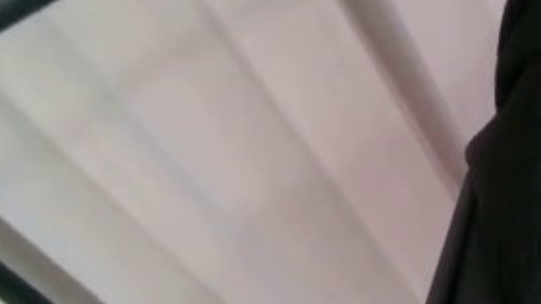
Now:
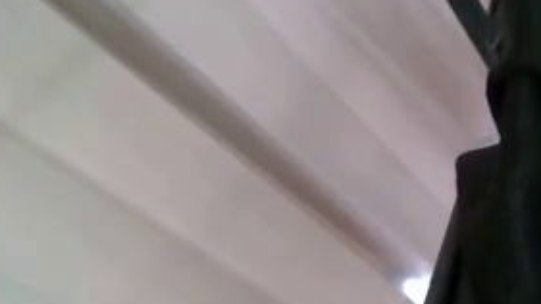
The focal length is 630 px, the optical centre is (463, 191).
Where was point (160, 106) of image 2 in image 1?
[357, 41]
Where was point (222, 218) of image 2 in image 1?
[370, 159]
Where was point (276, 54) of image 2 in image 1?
[474, 25]
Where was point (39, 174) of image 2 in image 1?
[237, 69]
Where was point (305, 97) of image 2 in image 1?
[485, 73]
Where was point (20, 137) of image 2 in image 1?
[233, 32]
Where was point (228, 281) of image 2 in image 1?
[354, 217]
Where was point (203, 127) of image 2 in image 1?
[385, 72]
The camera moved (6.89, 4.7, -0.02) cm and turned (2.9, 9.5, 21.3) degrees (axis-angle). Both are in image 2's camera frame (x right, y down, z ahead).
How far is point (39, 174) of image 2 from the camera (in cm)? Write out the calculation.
Same point in image 1: (237, 69)
Lens distortion: too large to triangulate
Depth by eye ~ 80.9 cm
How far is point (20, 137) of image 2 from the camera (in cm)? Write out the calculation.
Same point in image 1: (233, 32)
Lens distortion: too large to triangulate
Depth by eye ~ 78.6 cm
